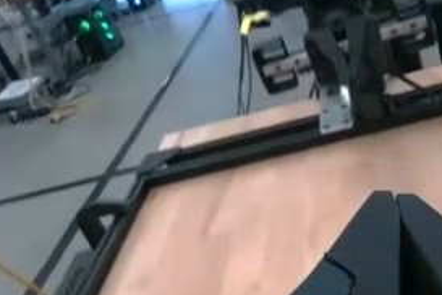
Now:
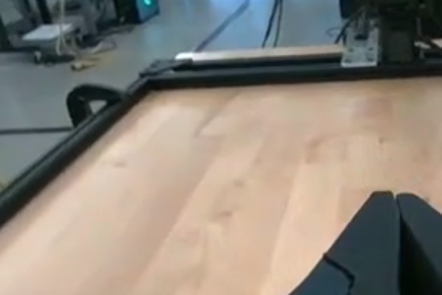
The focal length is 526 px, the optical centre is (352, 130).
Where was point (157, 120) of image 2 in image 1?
[165, 224]
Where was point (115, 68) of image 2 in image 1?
[95, 114]
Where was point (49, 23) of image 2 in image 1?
[17, 78]
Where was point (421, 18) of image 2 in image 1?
[387, 70]
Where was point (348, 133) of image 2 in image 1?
[341, 209]
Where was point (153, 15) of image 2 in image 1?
[118, 48]
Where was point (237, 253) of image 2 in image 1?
out of view
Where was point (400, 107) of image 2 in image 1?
[383, 169]
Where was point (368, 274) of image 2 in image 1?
on the gripper
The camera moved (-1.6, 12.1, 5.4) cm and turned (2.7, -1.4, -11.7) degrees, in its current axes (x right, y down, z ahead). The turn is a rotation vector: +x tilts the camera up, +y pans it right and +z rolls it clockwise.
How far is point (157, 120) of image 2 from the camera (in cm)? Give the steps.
Match in image 1: (165, 224)
Lens distortion: small
Without the rotation = (165, 224) rotated by (-2.7, 1.4, 11.7) degrees = (160, 210)
Parallax in y = 210 - 120 = 90 px
Pixels from centre = 210 - 130 = 80 px
Depth = (focal length * move down - pixels from centre * move ahead) / parallax = (526 * 12.1 - 80 * 5.4) / 90 = (6364.6 - 432) / 90 = 5932.6 / 90 = 65.9 cm
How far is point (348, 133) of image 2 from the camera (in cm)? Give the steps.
Match in image 1: (341, 209)
Lens distortion: small
Without the rotation = (341, 209) rotated by (-2.7, 1.4, 11.7) degrees = (335, 232)
Parallax in y = 232 - 133 = 99 px
Pixels from centre = 232 - 130 = 102 px
Depth = (focal length * move down - pixels from centre * move ahead) / parallax = (526 * 12.1 - 102 * 5.4) / 99 = (6364.6 - 550.8) / 99 = 5813.8 / 99 = 58.7 cm
